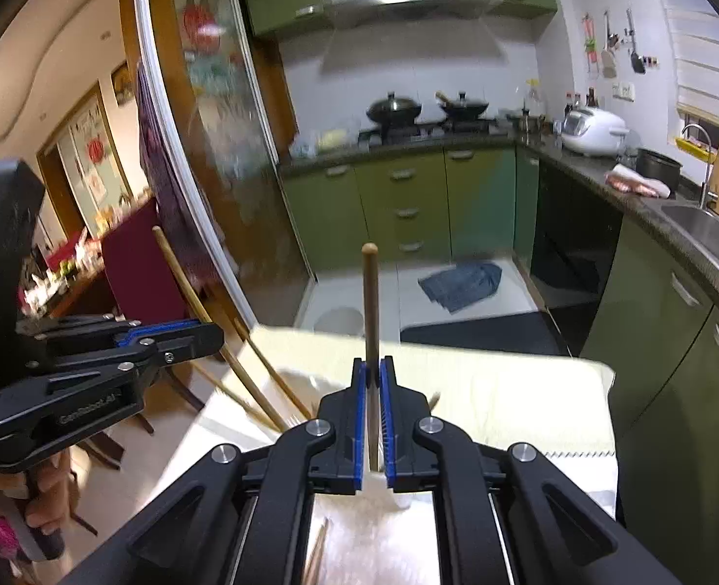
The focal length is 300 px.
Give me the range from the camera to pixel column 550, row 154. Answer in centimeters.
roughly 98.5 centimeters

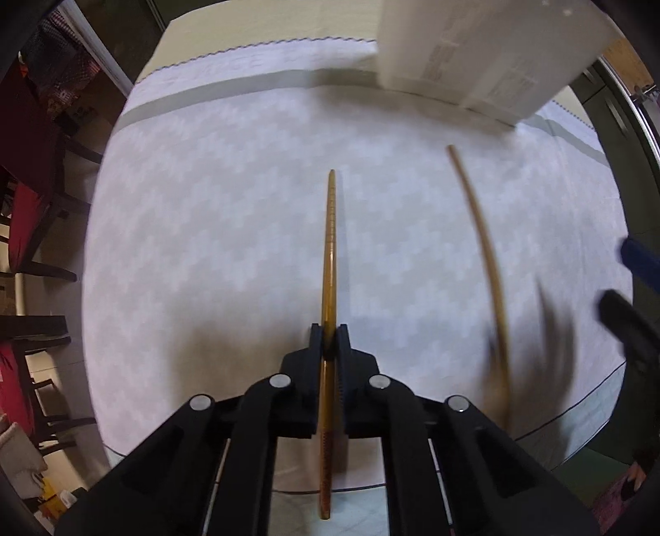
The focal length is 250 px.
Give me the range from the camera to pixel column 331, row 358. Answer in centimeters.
roughly 11.5 centimeters

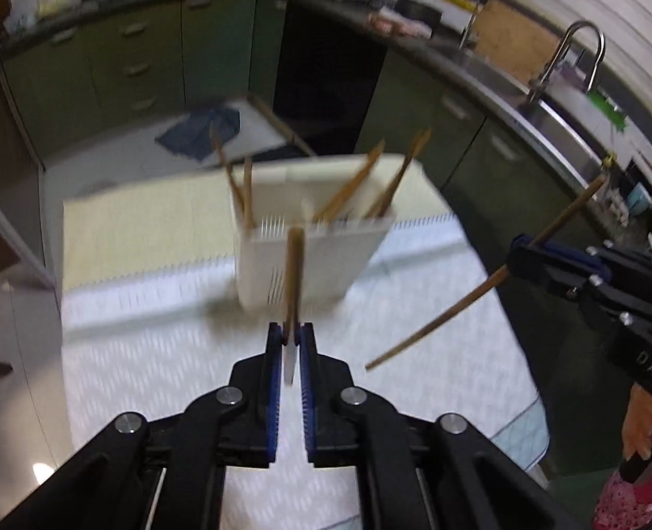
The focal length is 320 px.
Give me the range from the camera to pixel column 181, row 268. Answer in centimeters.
roughly 37.7 centimeters

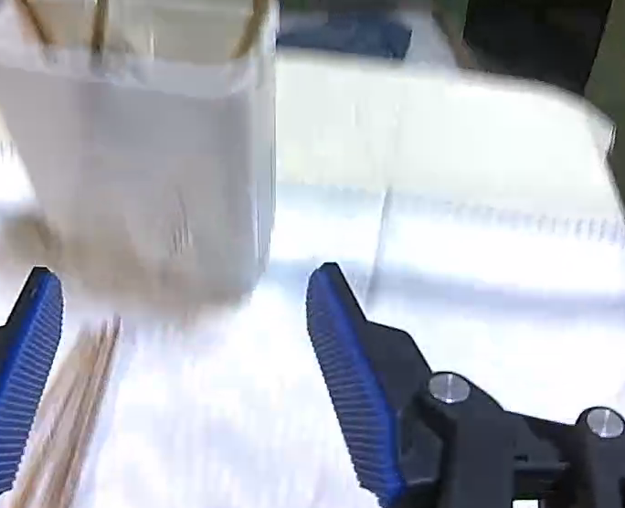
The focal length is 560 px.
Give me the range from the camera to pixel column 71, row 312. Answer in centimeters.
roughly 31.9 centimeters

